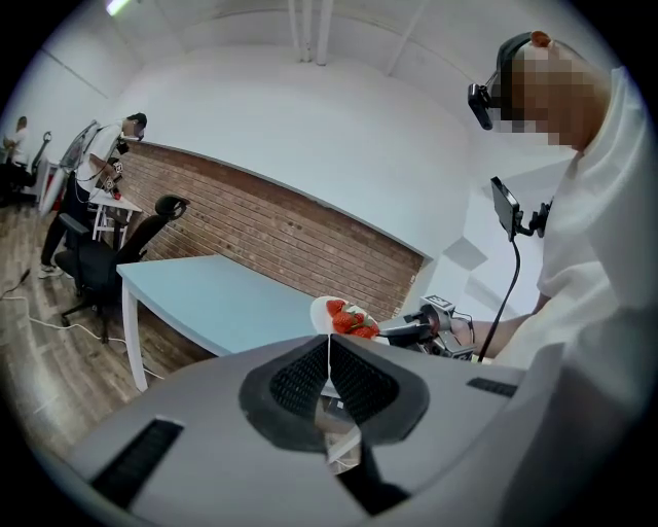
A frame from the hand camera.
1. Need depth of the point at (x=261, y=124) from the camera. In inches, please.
35.9 in
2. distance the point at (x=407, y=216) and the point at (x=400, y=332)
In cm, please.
103.9 cm
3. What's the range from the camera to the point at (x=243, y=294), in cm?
70.0 cm
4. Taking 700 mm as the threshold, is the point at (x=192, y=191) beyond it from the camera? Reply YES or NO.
YES
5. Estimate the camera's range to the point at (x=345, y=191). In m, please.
1.008 m
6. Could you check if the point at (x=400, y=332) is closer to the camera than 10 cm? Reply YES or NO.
NO
